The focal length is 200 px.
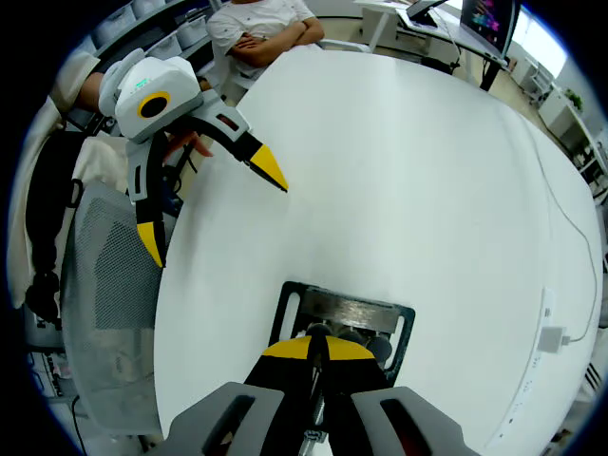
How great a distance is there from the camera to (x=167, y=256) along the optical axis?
0.231 m

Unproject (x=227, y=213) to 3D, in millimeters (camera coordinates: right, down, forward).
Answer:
(-108, -36, 232)

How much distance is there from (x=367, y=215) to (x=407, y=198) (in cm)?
5.4

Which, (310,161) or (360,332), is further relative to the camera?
(310,161)

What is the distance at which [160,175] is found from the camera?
0.479 ft

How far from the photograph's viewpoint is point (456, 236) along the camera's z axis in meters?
0.194

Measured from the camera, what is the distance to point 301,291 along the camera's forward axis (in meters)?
0.195

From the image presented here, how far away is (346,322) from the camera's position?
14.8 cm

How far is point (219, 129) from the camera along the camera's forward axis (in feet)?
0.477

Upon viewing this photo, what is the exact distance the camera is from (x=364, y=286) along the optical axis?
0.195 meters

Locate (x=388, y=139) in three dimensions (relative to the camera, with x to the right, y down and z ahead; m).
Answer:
(0.098, -0.138, 0.232)

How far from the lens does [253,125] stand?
0.867 feet

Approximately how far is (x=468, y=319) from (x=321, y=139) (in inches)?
11.43

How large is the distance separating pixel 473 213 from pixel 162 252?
357 millimetres

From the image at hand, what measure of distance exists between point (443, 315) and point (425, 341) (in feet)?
0.111

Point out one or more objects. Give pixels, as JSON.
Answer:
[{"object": "mesh chair", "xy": [103, 286]}]

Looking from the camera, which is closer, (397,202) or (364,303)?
(364,303)

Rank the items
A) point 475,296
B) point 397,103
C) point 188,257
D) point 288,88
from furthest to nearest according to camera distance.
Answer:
point 288,88 > point 397,103 > point 188,257 > point 475,296
